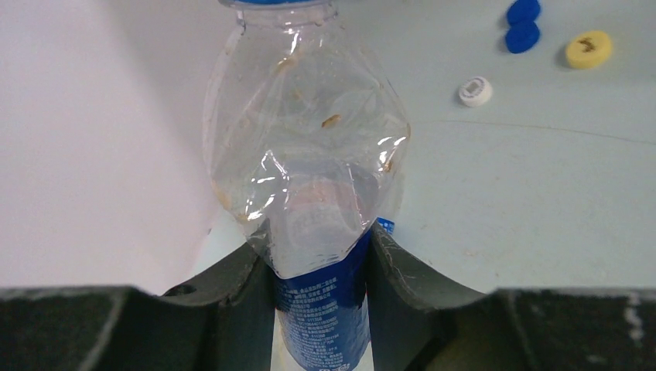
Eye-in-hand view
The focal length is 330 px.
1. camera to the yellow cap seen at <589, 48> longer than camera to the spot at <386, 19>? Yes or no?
No.
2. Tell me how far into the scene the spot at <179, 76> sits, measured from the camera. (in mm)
About 603 mm.
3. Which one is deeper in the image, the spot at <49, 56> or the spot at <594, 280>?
The spot at <49, 56>.
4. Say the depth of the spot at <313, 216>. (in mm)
About 94 mm.
